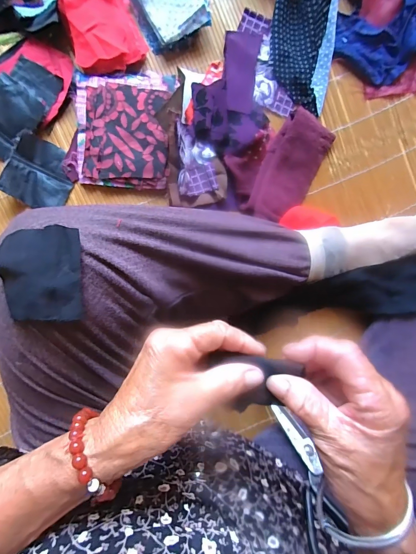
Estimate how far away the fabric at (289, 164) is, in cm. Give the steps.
Edges: (314, 117), (262, 218)
Actual size ≈ 14.6 cm
Size in the image = √((314 - 262)² + (218 - 117)²) = 114 px
Focal length ≈ 310 px
Depth = focal length · actual size / size in the image = 310 · 14.6 / 114 = 39.7 cm
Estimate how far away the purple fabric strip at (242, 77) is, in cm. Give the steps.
Edges: (244, 31), (235, 112)
Actual size ≈ 10.0 cm
Size in the image = √((244 - 235)² + (112 - 31)²) = 81 px
Depth = focal length · actual size / size in the image = 310 · 10.0 / 81 = 38.3 cm
